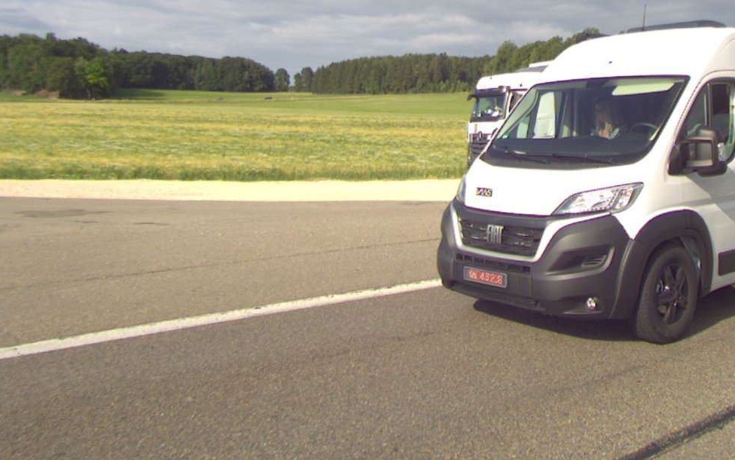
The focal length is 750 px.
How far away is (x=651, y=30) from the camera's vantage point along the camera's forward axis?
6378 mm

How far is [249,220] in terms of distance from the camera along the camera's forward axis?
13.3m

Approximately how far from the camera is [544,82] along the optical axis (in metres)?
6.86

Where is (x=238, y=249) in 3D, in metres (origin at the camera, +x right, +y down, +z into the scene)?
(-1.66, 0.22, 10.08)

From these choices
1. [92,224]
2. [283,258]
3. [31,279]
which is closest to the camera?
[31,279]

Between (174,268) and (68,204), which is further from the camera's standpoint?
(68,204)

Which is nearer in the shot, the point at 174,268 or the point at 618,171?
the point at 618,171

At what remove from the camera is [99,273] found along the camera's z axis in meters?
8.47

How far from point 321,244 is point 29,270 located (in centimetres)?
347

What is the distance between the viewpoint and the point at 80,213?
14.7 m

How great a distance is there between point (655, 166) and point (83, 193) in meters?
17.0

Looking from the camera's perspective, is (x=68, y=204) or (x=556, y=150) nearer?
(x=556, y=150)

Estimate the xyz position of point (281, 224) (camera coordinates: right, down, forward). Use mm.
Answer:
(-1406, -117, 12737)

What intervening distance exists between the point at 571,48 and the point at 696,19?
1.18 m

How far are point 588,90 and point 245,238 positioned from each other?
556 centimetres

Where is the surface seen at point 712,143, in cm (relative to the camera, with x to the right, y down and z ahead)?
(256, -60, 530)

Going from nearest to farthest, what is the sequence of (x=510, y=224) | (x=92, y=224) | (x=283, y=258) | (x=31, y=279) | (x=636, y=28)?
1. (x=510, y=224)
2. (x=636, y=28)
3. (x=31, y=279)
4. (x=283, y=258)
5. (x=92, y=224)

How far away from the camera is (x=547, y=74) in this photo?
6.91 metres

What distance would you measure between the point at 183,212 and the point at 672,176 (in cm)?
1103

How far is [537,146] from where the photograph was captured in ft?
20.0

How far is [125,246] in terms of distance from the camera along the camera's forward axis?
10473 millimetres

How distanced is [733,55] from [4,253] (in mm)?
8758

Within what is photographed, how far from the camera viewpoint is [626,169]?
5288 mm
